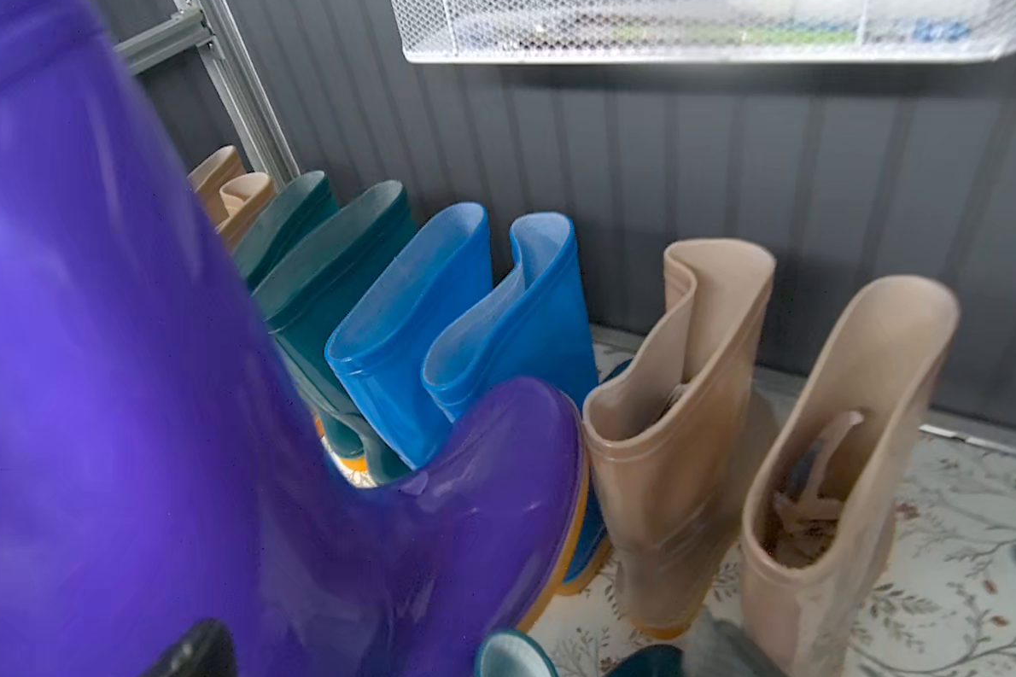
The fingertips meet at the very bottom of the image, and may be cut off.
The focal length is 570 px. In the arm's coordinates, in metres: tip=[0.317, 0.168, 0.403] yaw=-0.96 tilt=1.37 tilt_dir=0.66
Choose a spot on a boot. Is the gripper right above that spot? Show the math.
Boot: at (900, 323)
Spot straight below the gripper: below the picture
Error right in the picture ≈ 0.186 m
Error up in the picture ≈ 0.176 m
Picture right, in the arm's axes = (cos(yaw), sin(yaw)) = (cos(-0.96), sin(-0.96)) = (0.574, -0.819)
Picture up, in the arm's axes = (-sin(yaw), cos(yaw)) = (0.819, 0.574)
Move = error right × picture right + error up × picture up = 0.186 × (0.574, -0.819) + 0.176 × (0.819, 0.574) = (0.251, -0.051) m
Goal = tip + move = (0.317, 0.168) + (0.251, -0.051) = (0.568, 0.117) m
Distance to move = √(0.251² + (-0.051)²) = 0.256 m
Lined up (within 0.02 m)? 0.256 ≥ 0.02, so no
